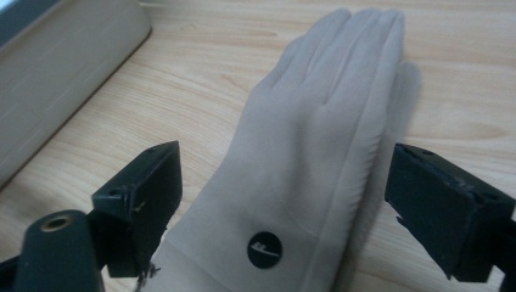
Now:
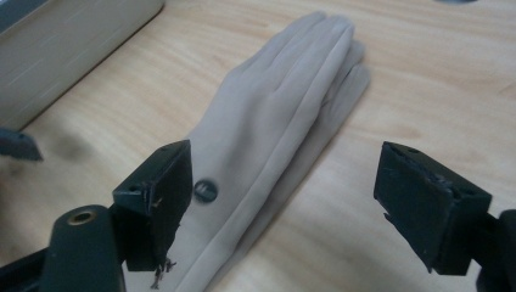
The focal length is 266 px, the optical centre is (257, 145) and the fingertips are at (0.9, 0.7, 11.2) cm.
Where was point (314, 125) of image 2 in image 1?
[381, 139]
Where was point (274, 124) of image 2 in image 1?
[333, 144]
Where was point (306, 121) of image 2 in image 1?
[373, 135]
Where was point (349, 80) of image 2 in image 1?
[400, 80]
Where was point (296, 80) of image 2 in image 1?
[351, 87]
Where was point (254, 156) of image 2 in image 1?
[315, 191]
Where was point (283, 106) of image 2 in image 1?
[341, 121]
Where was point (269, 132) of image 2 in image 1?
[327, 155]
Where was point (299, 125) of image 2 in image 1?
[366, 142]
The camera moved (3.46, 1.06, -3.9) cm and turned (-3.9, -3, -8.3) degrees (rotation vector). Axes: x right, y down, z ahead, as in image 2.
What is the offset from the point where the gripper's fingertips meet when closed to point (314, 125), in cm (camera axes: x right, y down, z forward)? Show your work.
Same point in image 1: (381, 139)
Lens distortion: small
Without the rotation = (381, 139) rotated by (3.9, 3, 8.3) degrees = (399, 140)
Disparity in x = 399 - 314 = 85 px
Pixels from centre = 399 - 257 = 142 px
Depth = (focal length * move right - pixels from centre * move ahead) / disparity = (266 * 3.46 - 142 * (-3.9)) / 85 = (920.36 - (-553.8)) / 85 = 1474.16 / 85 = 17.3 cm
Right of the camera = (x - centre x) * depth / focal length = (314 - 257) * 17.3 / 266 = 3.7 cm
Down from the camera = (y - centre y) * depth / focal length = (125 - 145) * 17.3 / 266 = -1.3 cm
From the fingertips = (right, down, depth) - fingertips = (3.7, -1.3, 17.3) - (0.9, 0.7, 11.2) = (2.8, -2.0, 6.1) cm
Between the fingers? no
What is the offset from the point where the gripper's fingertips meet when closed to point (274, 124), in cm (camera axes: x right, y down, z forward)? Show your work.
Same point in image 1: (333, 144)
Lens distortion: small
Without the rotation = (333, 144) rotated by (3.9, 3, 8.3) degrees = (349, 138)
Disparity in x = 349 - 274 = 75 px
Pixels from centre = 349 - 257 = 92 px
Depth = (focal length * move right - pixels from centre * move ahead) / disparity = (266 * 3.46 - 92 * (-3.9)) / 75 = (920.36 - (-358.8)) / 75 = 1279.16 / 75 = 17.1 cm
Right of the camera = (x - centre x) * depth / focal length = (274 - 257) * 17.1 / 266 = 1.1 cm
Down from the camera = (y - centre y) * depth / focal length = (124 - 145) * 17.1 / 266 = -1.4 cm
From the fingertips = (right, down, depth) - fingertips = (1.1, -1.4, 17.1) - (0.9, 0.7, 11.2) = (0.2, -2.1, 5.9) cm
Between the fingers? no
